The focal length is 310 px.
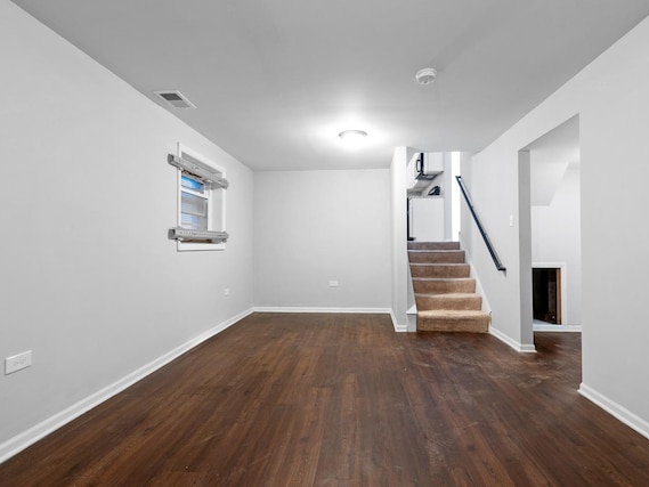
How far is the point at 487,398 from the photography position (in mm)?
2130

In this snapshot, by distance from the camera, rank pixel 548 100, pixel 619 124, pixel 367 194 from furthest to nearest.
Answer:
pixel 367 194
pixel 548 100
pixel 619 124

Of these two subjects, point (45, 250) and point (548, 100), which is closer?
point (45, 250)

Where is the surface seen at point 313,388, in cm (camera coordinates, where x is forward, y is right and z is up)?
(236, -8, -111)

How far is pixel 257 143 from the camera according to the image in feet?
12.7

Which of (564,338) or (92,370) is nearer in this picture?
(92,370)

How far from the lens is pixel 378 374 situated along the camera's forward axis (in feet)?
8.51

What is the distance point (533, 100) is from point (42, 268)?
383 cm

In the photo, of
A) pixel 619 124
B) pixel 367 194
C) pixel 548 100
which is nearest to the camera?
pixel 619 124

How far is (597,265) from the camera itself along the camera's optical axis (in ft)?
6.67

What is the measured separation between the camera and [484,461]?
59.0 inches

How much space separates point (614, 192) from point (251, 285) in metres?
4.70

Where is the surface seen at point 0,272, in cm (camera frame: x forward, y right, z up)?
(164, -165, -15)

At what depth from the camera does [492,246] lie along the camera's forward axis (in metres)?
3.70

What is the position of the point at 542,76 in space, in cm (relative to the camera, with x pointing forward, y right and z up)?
(224, 165, 126)

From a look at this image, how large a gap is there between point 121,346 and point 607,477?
121 inches

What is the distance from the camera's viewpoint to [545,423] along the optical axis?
5.92 ft

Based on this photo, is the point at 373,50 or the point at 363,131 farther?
the point at 363,131

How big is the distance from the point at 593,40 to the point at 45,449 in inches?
155

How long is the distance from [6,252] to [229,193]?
2903mm

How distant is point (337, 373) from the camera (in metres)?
2.63

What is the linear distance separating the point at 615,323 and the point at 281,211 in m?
4.42

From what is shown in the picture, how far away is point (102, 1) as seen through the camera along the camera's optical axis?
1639 mm
